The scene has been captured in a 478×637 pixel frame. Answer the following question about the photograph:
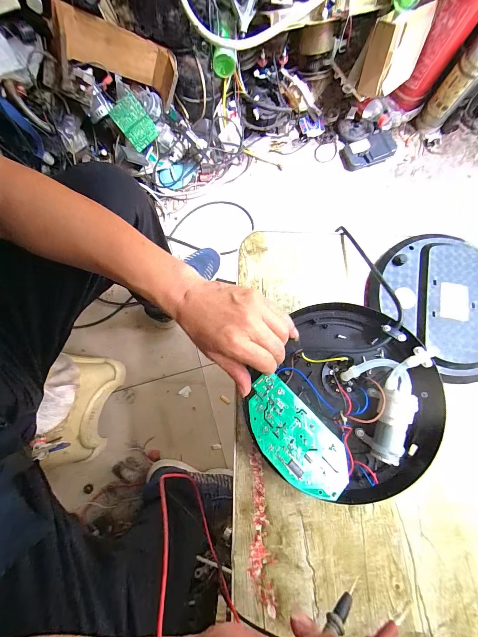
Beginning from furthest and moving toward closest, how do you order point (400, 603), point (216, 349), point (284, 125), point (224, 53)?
point (284, 125) → point (224, 53) → point (400, 603) → point (216, 349)

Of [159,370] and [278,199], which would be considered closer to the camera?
[159,370]

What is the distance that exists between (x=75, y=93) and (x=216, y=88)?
41.2cm

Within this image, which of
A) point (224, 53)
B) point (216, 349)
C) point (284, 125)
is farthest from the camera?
point (284, 125)

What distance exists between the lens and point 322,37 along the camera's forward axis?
77.2 centimetres

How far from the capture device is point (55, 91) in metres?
0.736

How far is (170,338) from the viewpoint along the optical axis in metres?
0.815

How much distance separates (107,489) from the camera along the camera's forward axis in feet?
2.433

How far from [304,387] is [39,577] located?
384 millimetres

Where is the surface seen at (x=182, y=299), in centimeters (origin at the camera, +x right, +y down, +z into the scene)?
(-6.2, -2.1, 28.3)

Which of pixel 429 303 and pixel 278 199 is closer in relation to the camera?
pixel 429 303

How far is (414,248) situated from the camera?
1.247 ft

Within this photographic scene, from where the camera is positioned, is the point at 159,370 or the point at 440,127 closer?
the point at 159,370

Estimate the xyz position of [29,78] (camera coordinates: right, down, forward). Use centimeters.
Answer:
(-56.2, -64.6, 69.2)

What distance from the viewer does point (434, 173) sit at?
965 mm

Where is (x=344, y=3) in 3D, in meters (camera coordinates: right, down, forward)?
(0.299, -0.896, 0.733)

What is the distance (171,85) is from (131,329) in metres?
0.769

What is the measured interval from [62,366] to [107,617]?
455 mm

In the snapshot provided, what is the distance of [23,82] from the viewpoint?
690 millimetres

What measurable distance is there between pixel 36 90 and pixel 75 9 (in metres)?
0.219

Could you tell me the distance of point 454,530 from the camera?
32.2 cm

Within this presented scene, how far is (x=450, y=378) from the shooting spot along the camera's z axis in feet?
1.129

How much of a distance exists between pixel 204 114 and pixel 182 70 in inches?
4.99
